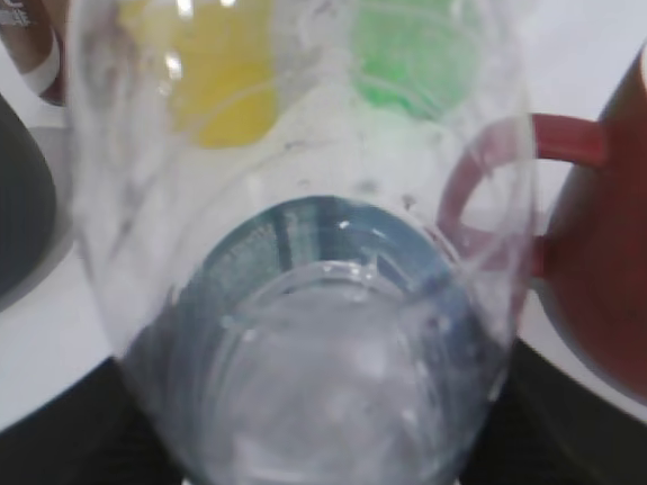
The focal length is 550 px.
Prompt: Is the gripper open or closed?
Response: Partly open, around an object

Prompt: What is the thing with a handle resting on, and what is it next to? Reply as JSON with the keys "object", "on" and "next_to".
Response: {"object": "red mug", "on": "white surface", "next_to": "clear plastic container"}

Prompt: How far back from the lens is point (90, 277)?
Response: about 18.1 centimeters

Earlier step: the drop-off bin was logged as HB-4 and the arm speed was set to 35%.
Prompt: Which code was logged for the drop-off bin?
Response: The drop-off bin was logged as HB-4.

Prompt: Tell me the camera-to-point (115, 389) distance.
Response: about 8.2 centimeters

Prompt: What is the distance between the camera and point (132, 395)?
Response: about 8.1 centimeters

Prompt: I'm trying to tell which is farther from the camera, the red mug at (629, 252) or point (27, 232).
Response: point (27, 232)

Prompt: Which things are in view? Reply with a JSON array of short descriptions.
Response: ["clear plastic container", "red mug", "dark rounded object", "brown tube-like object with pale lettering", "yellow object", "green object", "white surface"]

